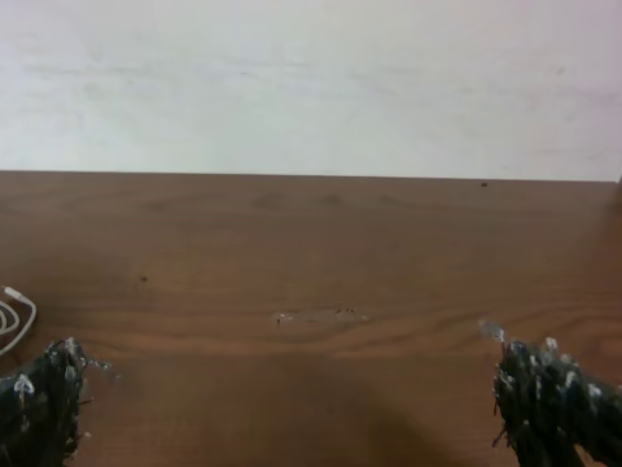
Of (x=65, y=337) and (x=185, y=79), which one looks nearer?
(x=65, y=337)

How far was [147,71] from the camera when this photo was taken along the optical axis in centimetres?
52.6

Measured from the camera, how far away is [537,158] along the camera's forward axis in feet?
2.137

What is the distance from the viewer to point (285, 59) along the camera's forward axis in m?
0.539

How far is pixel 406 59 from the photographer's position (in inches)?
21.91

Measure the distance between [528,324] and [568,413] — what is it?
0.341 m

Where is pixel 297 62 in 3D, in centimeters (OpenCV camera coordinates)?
(-1.8, -22.1, 54.3)

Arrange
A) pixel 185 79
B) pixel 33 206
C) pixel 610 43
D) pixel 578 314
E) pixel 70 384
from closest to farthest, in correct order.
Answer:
pixel 70 384
pixel 578 314
pixel 33 206
pixel 185 79
pixel 610 43

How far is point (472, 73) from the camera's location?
577 millimetres

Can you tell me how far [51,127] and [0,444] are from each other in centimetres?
59.6

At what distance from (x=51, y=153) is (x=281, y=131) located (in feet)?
1.076

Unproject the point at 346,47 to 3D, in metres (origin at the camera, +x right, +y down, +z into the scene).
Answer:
(0.045, -0.238, 0.541)

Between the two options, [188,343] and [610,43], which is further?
[610,43]

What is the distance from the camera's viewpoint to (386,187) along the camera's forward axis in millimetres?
612

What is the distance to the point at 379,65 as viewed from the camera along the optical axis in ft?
1.828

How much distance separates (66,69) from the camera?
513mm

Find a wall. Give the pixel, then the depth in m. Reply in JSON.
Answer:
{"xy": [283, 78], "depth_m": 0.551}

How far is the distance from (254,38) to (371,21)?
147mm
